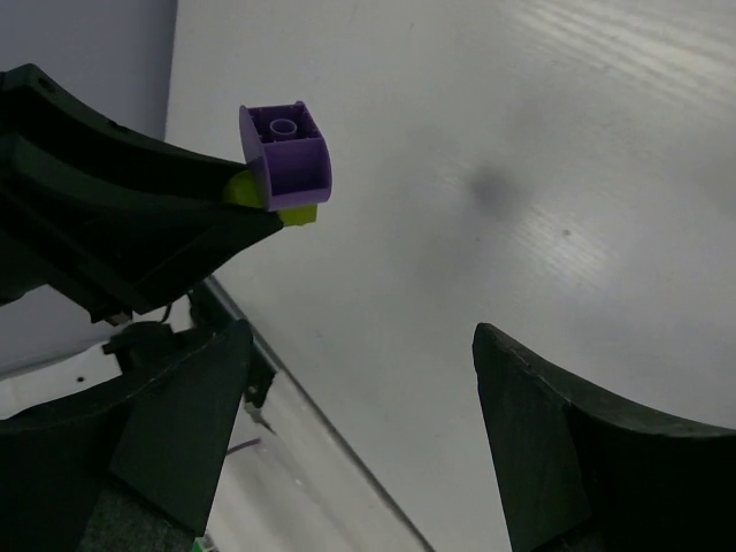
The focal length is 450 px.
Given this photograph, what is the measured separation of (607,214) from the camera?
0.854 feet

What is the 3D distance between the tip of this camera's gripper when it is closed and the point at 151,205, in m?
0.117

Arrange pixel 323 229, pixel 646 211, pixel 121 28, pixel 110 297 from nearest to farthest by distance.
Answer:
pixel 110 297, pixel 646 211, pixel 323 229, pixel 121 28

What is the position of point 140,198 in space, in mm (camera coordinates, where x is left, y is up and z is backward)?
(105, 33, -199)

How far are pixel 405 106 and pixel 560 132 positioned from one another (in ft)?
0.405

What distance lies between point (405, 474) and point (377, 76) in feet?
1.168

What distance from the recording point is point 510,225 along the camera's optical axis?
11.98 inches

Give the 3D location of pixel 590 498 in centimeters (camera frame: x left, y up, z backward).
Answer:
(-3.1, -3.3, -6.6)

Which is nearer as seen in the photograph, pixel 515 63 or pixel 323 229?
pixel 515 63

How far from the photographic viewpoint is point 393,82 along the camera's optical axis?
346 mm

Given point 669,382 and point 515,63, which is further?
point 515,63

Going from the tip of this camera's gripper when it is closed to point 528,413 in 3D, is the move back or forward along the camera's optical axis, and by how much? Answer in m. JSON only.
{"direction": "back", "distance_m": 0.057}

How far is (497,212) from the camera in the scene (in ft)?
1.012

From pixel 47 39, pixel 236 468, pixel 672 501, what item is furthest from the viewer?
pixel 236 468

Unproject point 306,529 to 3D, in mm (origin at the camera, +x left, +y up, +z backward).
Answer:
(94, -340, -596)

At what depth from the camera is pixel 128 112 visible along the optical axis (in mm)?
633

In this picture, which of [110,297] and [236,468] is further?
[236,468]

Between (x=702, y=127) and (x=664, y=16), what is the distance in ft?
0.192

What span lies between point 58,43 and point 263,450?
0.579 m

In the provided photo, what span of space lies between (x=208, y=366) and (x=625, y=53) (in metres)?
0.257

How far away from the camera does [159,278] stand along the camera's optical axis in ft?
0.736

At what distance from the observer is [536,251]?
0.967 ft

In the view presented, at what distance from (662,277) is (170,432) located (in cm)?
25.5

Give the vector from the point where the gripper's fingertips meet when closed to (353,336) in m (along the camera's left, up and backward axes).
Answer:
(0.018, -0.043, -0.292)

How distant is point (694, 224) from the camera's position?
23.2cm

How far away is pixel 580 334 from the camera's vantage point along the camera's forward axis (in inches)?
11.25

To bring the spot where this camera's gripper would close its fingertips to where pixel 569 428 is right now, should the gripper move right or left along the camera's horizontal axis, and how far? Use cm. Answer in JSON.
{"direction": "right", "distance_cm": 3.6}
